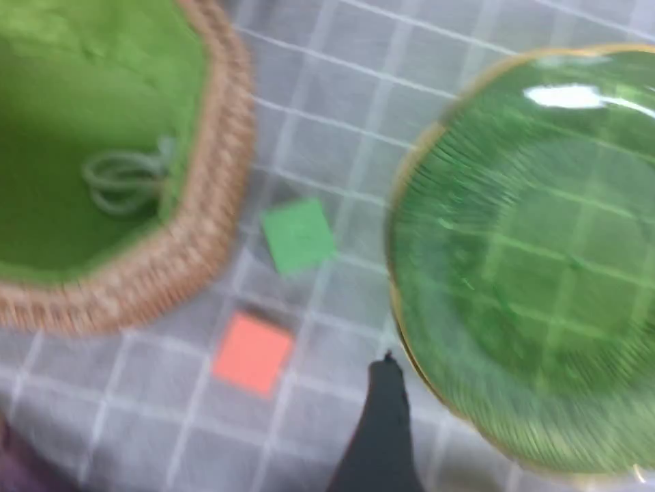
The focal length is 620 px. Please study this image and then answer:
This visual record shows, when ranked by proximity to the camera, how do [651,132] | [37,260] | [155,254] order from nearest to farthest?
1. [155,254]
2. [37,260]
3. [651,132]

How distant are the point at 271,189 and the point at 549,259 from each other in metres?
0.174

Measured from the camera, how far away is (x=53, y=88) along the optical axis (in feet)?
1.163

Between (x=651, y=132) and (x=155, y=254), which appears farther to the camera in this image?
(x=651, y=132)

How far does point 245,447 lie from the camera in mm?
353

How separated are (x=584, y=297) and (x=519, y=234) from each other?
55 millimetres

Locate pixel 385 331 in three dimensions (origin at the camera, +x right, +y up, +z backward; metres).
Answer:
(0.034, -0.051, -0.368)

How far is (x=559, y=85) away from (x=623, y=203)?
0.088 m

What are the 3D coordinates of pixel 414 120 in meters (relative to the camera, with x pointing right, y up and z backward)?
(0.053, 0.077, -0.383)

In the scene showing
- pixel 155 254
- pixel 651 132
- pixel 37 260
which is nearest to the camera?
pixel 155 254

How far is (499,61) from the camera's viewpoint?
39.3 centimetres

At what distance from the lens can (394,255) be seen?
0.334m

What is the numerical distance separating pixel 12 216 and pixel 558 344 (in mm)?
325

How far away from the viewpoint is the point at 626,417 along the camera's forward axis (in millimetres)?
362

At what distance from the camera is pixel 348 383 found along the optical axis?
0.362 meters

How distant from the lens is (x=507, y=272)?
14.86 inches

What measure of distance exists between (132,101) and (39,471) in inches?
8.22

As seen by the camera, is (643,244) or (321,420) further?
(643,244)

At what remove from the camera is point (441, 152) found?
34.9 cm

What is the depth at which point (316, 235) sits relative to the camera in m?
0.336

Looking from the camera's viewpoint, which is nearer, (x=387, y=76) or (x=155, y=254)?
(x=155, y=254)

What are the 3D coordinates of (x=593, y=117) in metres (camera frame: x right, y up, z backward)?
(0.156, 0.076, -0.371)

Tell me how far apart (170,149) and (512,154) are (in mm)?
203
